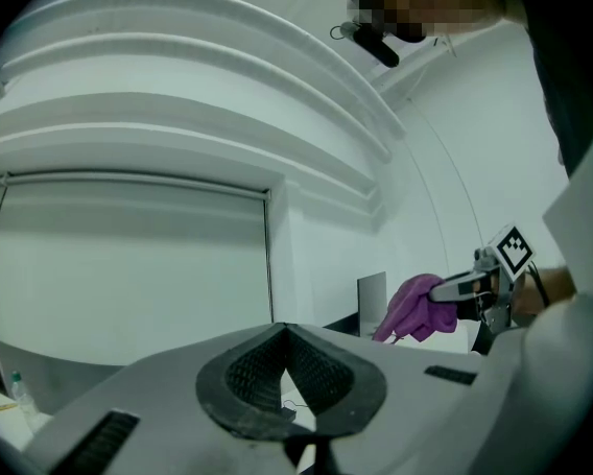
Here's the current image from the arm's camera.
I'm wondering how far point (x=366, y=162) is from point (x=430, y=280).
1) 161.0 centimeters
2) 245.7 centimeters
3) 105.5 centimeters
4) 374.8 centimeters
1
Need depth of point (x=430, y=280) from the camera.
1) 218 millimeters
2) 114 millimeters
1
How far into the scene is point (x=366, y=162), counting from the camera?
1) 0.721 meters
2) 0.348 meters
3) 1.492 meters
3
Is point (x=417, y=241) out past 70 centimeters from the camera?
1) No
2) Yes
2
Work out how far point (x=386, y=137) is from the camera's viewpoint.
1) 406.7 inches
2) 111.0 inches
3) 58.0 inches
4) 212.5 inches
3
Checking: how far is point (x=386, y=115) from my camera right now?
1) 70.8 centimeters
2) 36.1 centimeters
1
